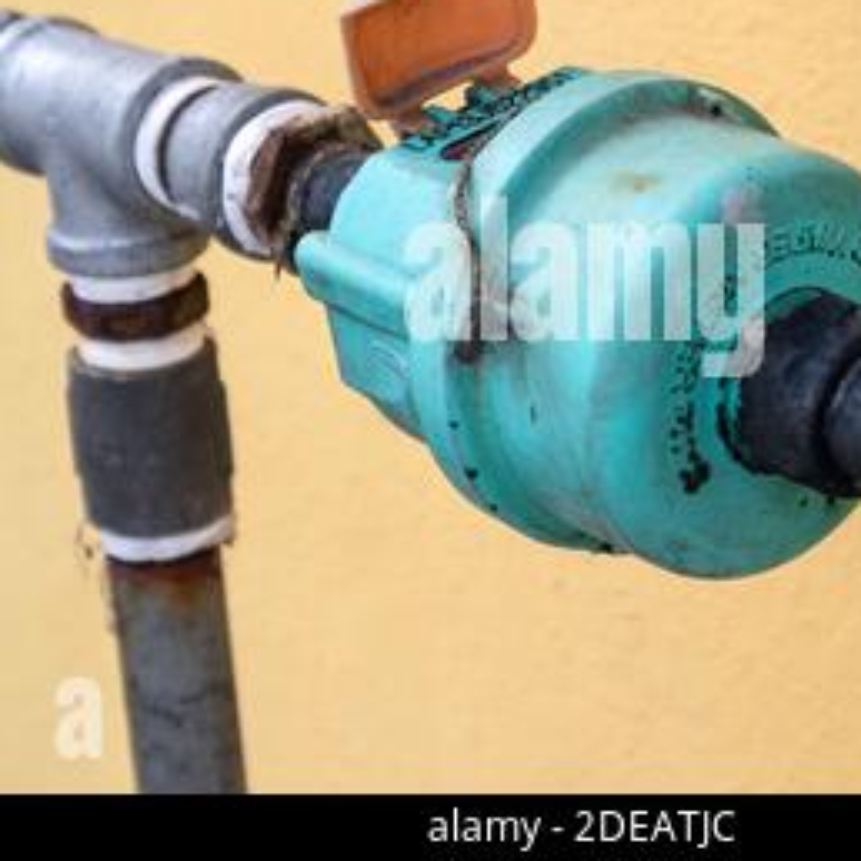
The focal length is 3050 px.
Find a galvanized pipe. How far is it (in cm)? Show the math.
Position in the image: (178, 675)
Edges: (165, 562), (195, 792)
Size in pixels = √((195 − 165)² + (792 − 562)²) = 232 px
Actual size ≈ 5.2 cm
Depth = focal length × actual size / size in pixels = 3050 × 5.2 / 232 = 68.4 cm
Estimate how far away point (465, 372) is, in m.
0.533
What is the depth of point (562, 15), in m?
0.777
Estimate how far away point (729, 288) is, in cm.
51.1
